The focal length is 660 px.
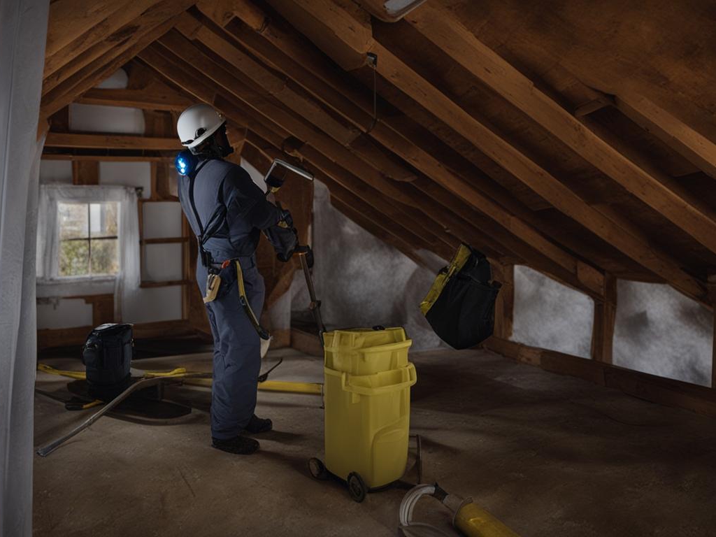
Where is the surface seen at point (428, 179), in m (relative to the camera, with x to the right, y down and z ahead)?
(0.43, -0.54, 4.04)

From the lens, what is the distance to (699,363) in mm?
5022

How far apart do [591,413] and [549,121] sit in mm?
1815

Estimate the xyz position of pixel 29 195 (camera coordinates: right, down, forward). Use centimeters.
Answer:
(-70, -15, 136)

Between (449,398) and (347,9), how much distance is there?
2.38 m

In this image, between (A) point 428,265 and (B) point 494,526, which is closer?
(B) point 494,526

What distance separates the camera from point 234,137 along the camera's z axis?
521cm

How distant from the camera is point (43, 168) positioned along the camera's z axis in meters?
5.67

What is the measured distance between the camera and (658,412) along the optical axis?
148 inches

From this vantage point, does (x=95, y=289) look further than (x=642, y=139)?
Yes

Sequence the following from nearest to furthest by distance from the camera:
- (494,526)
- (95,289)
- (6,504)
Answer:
(6,504) < (494,526) < (95,289)

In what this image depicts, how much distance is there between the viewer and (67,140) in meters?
5.57

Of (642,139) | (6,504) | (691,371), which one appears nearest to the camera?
(6,504)

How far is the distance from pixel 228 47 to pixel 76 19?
2147mm

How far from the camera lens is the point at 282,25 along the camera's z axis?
3.27 m

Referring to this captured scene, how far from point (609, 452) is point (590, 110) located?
5.14 ft

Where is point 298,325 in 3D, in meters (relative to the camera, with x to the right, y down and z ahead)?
(-0.54, 0.52, 6.00)

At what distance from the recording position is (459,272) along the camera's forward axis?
3345mm

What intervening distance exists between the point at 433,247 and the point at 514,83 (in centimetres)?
290

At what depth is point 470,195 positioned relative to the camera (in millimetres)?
3801

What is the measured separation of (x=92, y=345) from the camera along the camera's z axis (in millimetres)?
3705

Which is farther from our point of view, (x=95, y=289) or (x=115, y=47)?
(x=95, y=289)

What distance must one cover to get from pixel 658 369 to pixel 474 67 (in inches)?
144
